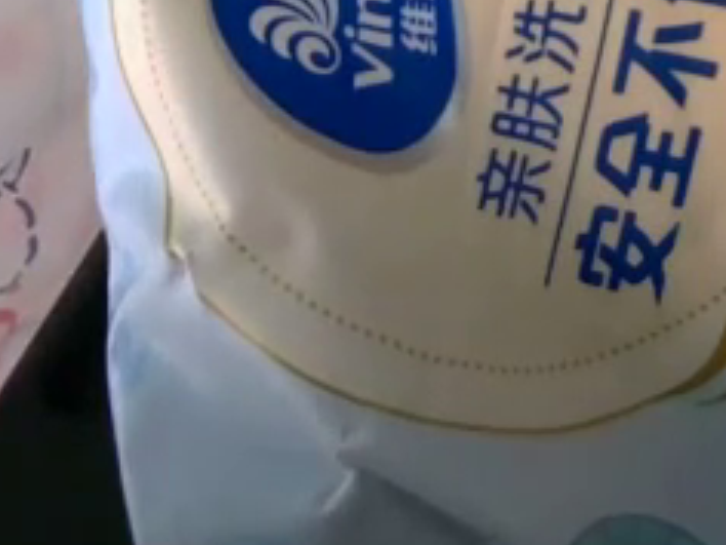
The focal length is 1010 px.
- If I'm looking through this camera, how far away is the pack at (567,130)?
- 0.069m
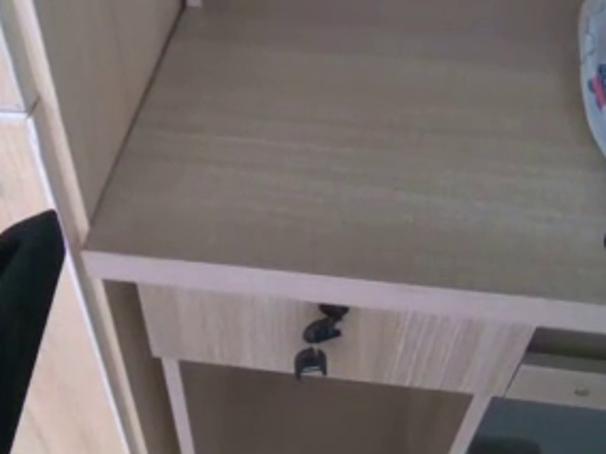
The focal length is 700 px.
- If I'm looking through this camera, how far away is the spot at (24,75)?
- 0.393m
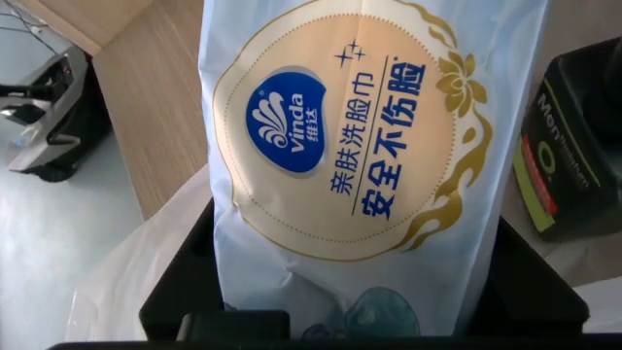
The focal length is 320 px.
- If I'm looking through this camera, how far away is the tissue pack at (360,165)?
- 0.069m
